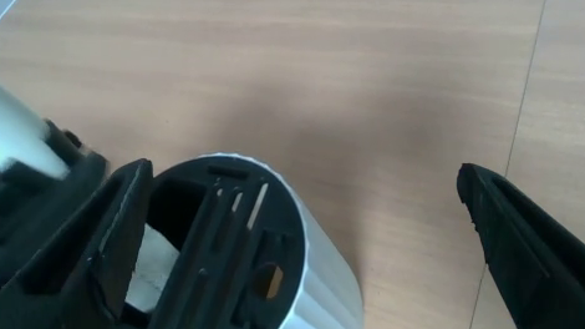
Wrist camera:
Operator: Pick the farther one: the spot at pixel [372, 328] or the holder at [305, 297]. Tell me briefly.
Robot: The spot at pixel [372, 328] is deeper.
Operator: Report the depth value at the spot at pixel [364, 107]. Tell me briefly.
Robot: 0.521 m, roughly.
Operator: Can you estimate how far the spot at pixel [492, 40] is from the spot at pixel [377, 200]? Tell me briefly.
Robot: Approximately 0.251 m.
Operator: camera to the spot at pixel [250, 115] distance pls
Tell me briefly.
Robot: I'd estimate 0.577 m.
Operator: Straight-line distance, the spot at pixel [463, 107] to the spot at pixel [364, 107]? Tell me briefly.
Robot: 0.115 m or so.
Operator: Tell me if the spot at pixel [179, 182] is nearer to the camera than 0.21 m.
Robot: no
